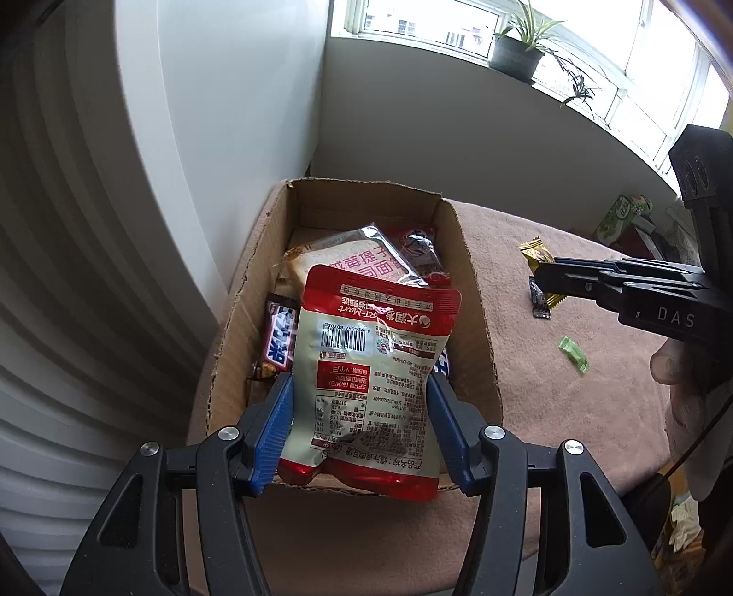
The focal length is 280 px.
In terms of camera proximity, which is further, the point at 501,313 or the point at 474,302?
the point at 501,313

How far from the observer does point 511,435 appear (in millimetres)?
71

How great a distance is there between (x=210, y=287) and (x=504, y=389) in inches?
10.50

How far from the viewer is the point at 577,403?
0.221m

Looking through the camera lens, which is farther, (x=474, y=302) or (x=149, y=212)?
(x=474, y=302)

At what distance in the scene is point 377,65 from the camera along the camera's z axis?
0.527 m

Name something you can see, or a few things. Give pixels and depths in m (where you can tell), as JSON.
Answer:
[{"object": "cardboard box", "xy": [473, 293], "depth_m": 0.207}, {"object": "green carton", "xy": [618, 220]}, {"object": "green candy", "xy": [573, 353], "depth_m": 0.252}]

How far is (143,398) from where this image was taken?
0.256m

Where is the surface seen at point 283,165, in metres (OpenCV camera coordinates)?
(-0.133, -0.215, 0.411)

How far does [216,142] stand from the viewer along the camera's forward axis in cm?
18.1

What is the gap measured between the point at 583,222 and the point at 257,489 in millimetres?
1247

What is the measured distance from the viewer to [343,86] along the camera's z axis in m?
0.573

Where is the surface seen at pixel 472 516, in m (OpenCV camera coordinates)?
(0.081, 0.165, 0.157)

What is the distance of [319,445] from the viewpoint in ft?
0.331

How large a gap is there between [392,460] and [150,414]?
1.139ft

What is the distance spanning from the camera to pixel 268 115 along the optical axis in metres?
0.287

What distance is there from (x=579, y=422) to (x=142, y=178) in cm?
39.8

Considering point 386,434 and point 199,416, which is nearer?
point 386,434
